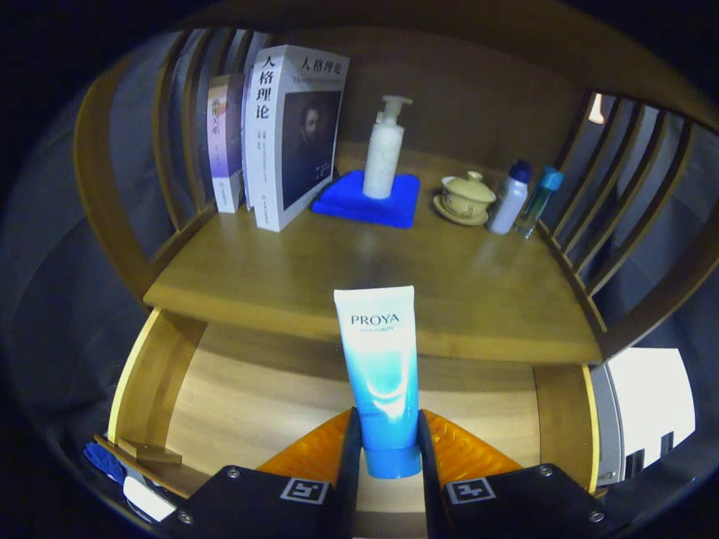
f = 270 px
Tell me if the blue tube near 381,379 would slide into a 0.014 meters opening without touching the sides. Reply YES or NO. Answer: NO
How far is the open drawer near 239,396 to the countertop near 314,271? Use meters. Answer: I'd say 0.195 meters.
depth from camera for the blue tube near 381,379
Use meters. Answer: 0.119 meters or so.
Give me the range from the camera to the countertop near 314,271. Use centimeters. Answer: It's 27.4 centimeters away.
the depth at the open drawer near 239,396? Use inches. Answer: The open drawer near 239,396 sits about 10.7 inches away.
